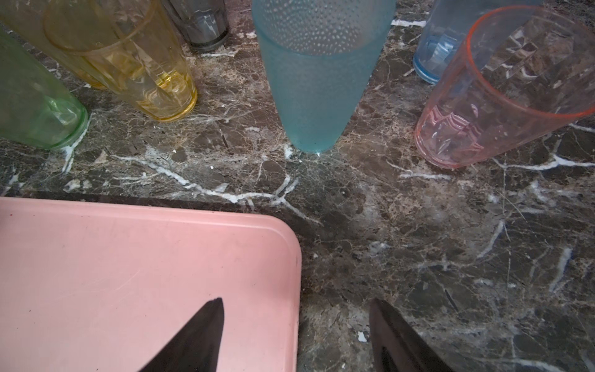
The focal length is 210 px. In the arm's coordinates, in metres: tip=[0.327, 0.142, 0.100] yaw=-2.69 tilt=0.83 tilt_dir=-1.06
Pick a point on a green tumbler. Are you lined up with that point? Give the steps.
Green tumbler: pixel (48, 120)
Going straight down, the gripper lands at: (299, 296)
Error right in the image ≈ -0.242 m
Error up in the image ≈ 0.150 m
Image right, in the arm's axes = (cos(yaw), sin(yaw)) = (cos(-2.69), sin(-2.69)) = (-0.900, -0.436)
Image up, in the arm's axes = (-sin(yaw), cos(yaw)) = (0.436, -0.900)
Move = error right · image right + error up · image up = -0.242 · (-0.900, -0.436) + 0.150 · (0.436, -0.900) = (0.283, -0.029) m
Goal = tip + move = (0.327, 0.142) + (0.283, -0.029) = (0.610, 0.113) m
Length of the move = √(0.283² + (-0.029)²) = 0.284 m
Lined up (within 0.02 m)? 0.284 ≥ 0.02, so no
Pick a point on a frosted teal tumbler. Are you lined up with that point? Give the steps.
Frosted teal tumbler: pixel (321, 40)
Going straight down, the gripper lands at: (299, 296)
Error right in the image ≈ 0.018 m
Error up in the image ≈ 0.119 m
Image right, in the arm's axes = (cos(yaw), sin(yaw)) = (cos(-2.69), sin(-2.69)) = (-0.900, -0.436)
Image up, in the arm's axes = (-sin(yaw), cos(yaw)) = (0.436, -0.900)
Move = error right · image right + error up · image up = 0.018 · (-0.900, -0.436) + 0.119 · (0.436, -0.900) = (0.036, -0.115) m
Goal = tip + move = (0.327, 0.142) + (0.036, -0.115) = (0.363, 0.027) m
Length of the move = √(0.036² + (-0.115)²) = 0.121 m
Lined up (within 0.02 m)? 0.121 ≥ 0.02, so no
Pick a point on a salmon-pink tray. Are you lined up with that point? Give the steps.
Salmon-pink tray: pixel (110, 273)
Going straight down, the gripper lands at: (299, 296)
Error right in the image ≈ -0.169 m
Error up in the image ≈ 0.019 m
Image right, in the arm's axes = (cos(yaw), sin(yaw)) = (cos(-2.69), sin(-2.69)) = (-0.900, -0.436)
Image up, in the arm's axes = (-sin(yaw), cos(yaw)) = (0.436, -0.900)
Move = error right · image right + error up · image up = -0.169 · (-0.900, -0.436) + 0.019 · (0.436, -0.900) = (0.160, 0.057) m
Goal = tip + move = (0.327, 0.142) + (0.160, 0.057) = (0.487, 0.199) m
Length of the move = √(0.160² + 0.057²) = 0.170 m
Lined up (within 0.02 m)? 0.170 ≥ 0.02, so no
